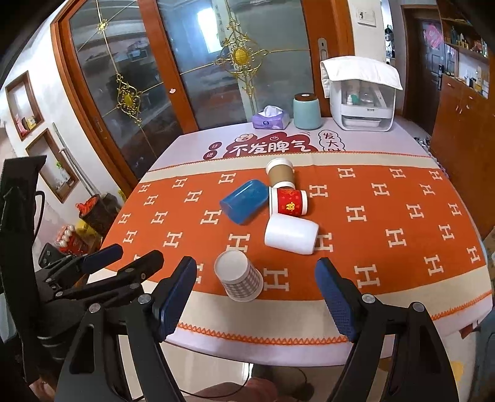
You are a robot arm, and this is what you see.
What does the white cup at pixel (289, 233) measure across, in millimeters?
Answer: 66 mm.
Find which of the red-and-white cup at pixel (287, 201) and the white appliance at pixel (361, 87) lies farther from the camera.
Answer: The white appliance.
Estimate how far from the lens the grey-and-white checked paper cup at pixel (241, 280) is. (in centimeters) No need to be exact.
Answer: 27 cm.
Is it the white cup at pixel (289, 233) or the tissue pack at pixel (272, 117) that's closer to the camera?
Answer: The white cup.
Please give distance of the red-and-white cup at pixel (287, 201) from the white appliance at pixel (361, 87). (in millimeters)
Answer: 581 mm.
